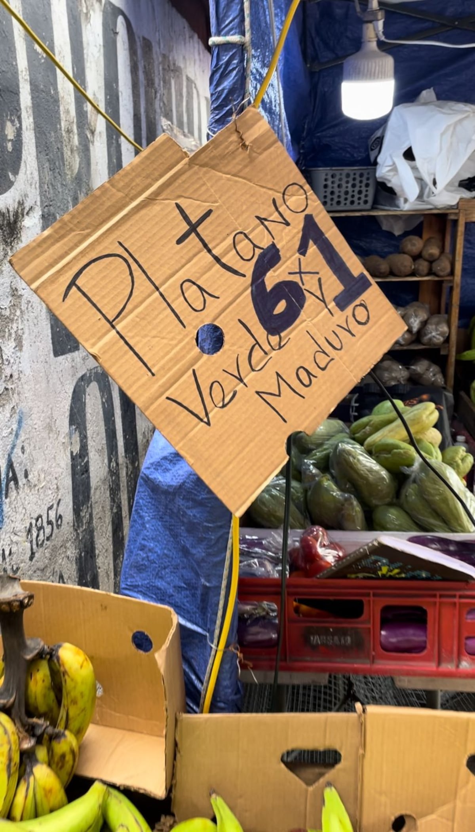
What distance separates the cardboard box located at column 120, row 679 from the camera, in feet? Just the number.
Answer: 5.1
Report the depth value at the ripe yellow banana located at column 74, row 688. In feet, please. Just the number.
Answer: 4.4
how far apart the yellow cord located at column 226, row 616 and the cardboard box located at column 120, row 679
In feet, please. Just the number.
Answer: 0.7
